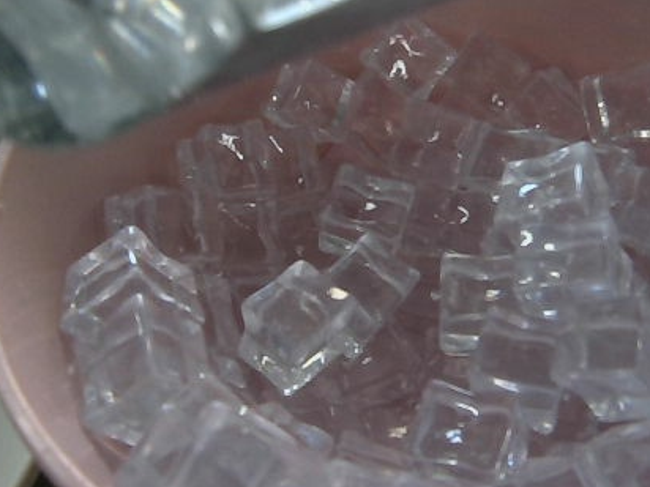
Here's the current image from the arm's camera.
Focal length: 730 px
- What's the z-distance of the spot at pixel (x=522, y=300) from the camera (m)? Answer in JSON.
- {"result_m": 0.179}
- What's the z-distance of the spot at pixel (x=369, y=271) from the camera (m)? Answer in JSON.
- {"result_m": 0.208}
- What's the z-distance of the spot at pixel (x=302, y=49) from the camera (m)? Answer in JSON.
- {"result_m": 0.114}
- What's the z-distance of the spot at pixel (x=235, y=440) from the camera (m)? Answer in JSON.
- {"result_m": 0.137}
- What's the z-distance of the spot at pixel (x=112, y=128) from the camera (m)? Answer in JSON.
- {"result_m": 0.116}
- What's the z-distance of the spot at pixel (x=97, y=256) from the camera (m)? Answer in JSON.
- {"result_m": 0.182}
